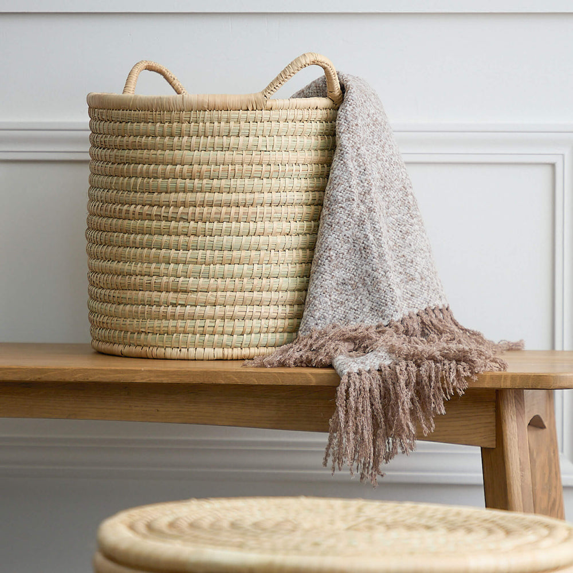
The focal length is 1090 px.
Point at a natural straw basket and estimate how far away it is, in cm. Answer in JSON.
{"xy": [205, 216], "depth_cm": 172.9}
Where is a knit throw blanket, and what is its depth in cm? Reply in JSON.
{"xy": [379, 300], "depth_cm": 170.4}
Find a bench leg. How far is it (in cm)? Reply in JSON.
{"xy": [524, 455], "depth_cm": 161.7}
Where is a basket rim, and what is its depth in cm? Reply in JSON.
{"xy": [203, 102], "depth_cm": 171.5}
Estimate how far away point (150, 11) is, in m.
2.118
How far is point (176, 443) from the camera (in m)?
2.176
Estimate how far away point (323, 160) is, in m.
1.763
